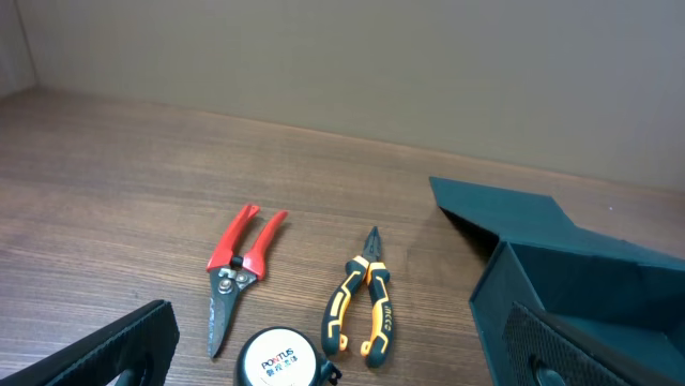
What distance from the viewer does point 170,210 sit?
1.231 feet

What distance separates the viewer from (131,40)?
0.553 m

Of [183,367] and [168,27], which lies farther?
[168,27]

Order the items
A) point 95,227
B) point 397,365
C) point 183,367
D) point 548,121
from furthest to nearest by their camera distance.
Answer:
point 548,121
point 95,227
point 397,365
point 183,367

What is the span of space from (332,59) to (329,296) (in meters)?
0.390

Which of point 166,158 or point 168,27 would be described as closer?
point 166,158

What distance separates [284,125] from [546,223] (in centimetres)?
43.6

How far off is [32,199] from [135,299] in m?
0.189

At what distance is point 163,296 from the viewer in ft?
0.933

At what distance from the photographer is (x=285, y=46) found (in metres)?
0.547

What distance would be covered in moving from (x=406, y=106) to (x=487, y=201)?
20.8cm

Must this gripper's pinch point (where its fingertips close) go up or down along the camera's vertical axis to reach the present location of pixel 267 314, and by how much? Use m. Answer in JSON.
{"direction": "down", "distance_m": 0.065}

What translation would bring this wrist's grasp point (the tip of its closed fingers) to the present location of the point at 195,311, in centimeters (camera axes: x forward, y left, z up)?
(18.3, 11.8, -6.0)

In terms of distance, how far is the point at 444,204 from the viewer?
471mm

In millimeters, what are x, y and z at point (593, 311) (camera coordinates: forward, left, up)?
(325, -237, -111)

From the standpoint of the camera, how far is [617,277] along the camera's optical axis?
0.303m

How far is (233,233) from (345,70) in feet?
1.133

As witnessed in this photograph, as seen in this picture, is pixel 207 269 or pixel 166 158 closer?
pixel 207 269

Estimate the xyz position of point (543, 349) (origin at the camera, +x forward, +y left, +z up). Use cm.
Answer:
(7.8, -4.6, -3.5)

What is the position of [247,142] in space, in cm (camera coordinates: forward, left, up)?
(53.7, 14.8, 8.0)

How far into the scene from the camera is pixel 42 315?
0.832ft

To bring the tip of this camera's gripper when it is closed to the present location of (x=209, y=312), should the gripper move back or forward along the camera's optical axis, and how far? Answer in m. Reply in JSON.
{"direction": "forward", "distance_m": 0.184}

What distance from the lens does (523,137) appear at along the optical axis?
60.9cm

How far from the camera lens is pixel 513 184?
22.05 inches

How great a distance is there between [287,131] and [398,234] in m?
0.292

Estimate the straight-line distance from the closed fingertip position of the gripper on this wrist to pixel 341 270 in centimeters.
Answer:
25.0

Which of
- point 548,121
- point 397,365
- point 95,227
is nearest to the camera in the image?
point 397,365
